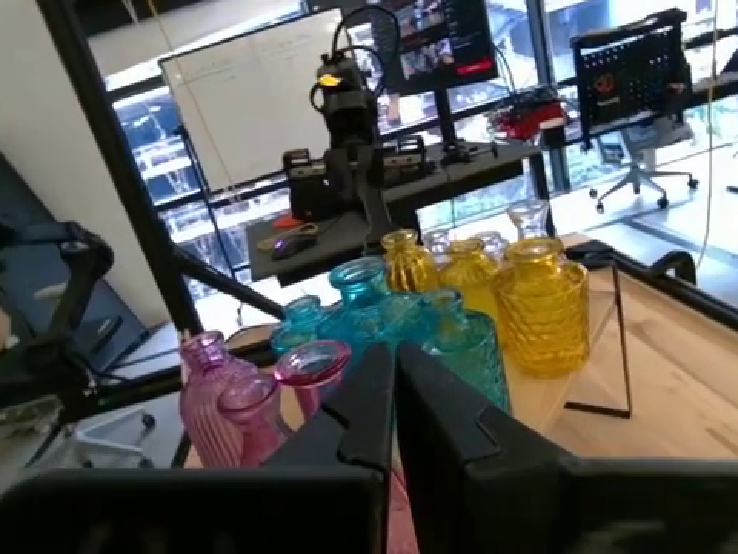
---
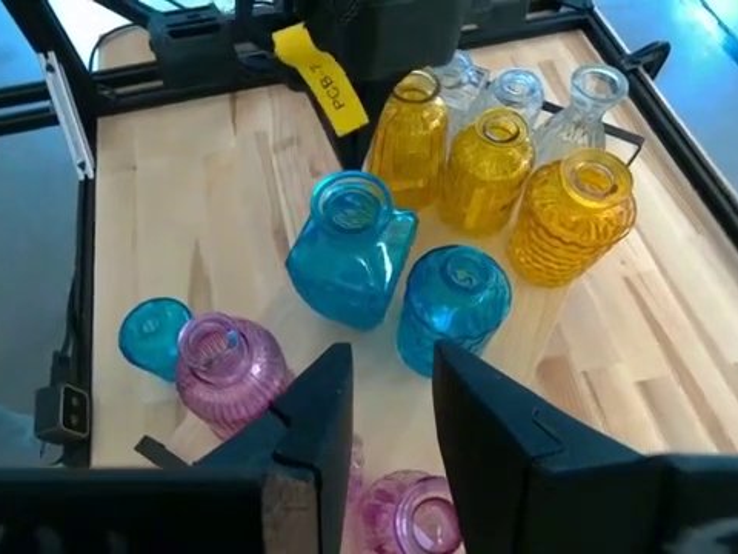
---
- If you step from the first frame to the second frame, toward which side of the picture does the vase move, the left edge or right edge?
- left edge
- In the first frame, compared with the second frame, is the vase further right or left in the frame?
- right
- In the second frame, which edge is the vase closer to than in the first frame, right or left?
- left
